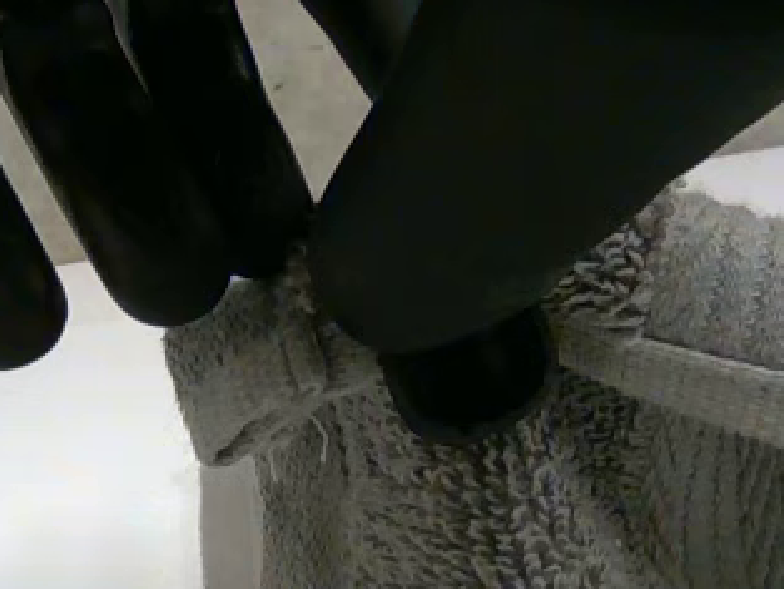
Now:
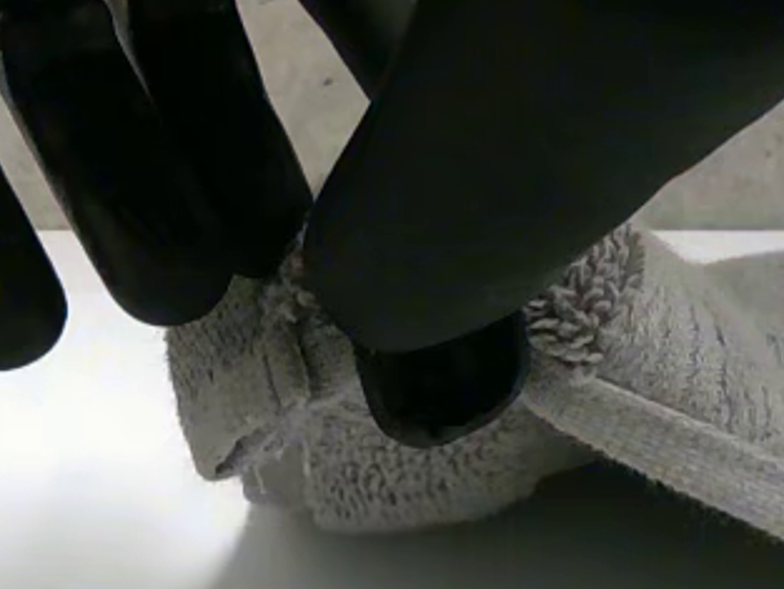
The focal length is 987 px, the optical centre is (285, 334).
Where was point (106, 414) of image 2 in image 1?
[141, 436]
